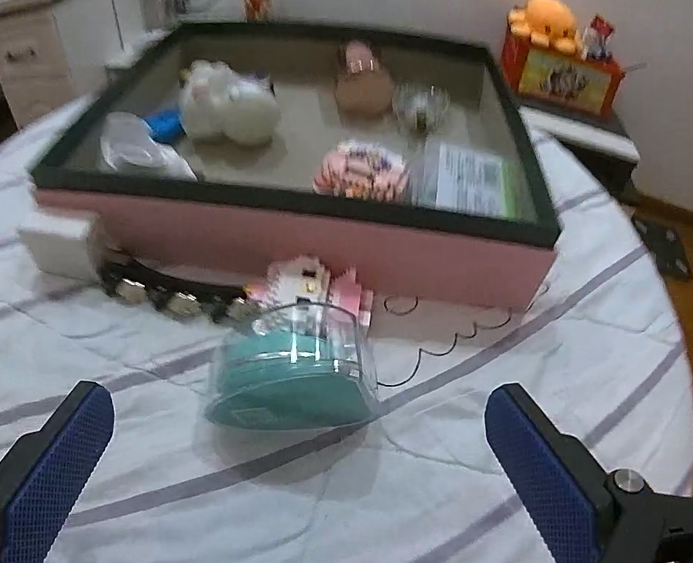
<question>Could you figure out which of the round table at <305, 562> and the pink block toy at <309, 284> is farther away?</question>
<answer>the pink block toy</answer>
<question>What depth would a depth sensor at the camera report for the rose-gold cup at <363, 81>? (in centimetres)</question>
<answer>30.9 centimetres</answer>
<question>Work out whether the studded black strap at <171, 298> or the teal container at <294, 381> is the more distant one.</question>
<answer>the studded black strap</answer>
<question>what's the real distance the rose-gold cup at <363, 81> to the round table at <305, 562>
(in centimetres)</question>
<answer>30.4 centimetres</answer>
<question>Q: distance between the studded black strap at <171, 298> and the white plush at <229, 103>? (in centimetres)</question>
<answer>13.4 centimetres</answer>
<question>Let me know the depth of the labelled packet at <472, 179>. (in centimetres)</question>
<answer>23.9 centimetres</answer>
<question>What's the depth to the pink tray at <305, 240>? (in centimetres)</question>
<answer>20.6 centimetres</answer>
